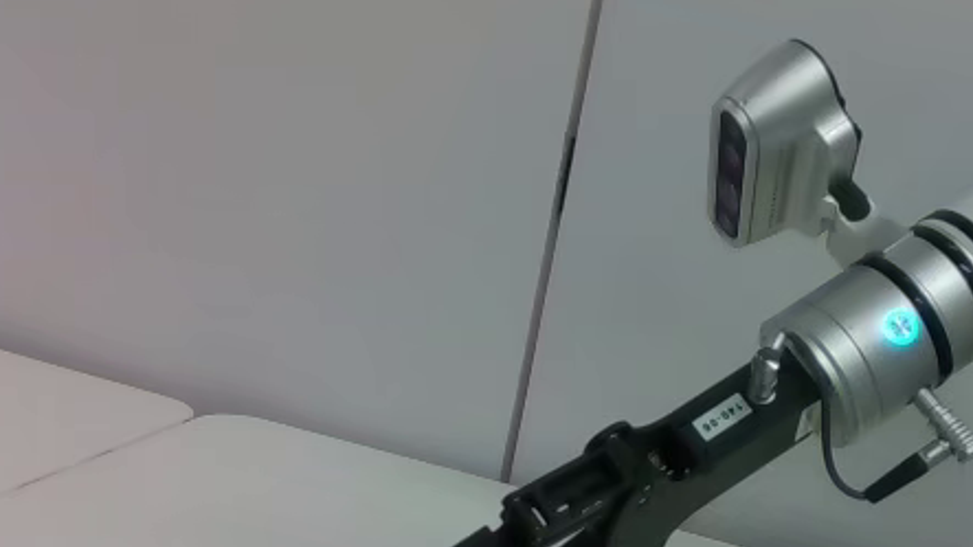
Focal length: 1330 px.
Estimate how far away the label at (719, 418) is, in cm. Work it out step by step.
Physical size: about 2.3 cm
Endpoints: (698, 433), (745, 401)
Size in pixels = sqrt((745 - 698)^2 + (433 - 401)^2) = 57 px
Distance = focal length * physical size / size in pixels = 1330 * 2.3 / 57 = 53.7 cm
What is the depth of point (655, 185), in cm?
73.8
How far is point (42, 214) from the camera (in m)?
0.810
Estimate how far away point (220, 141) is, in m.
0.779
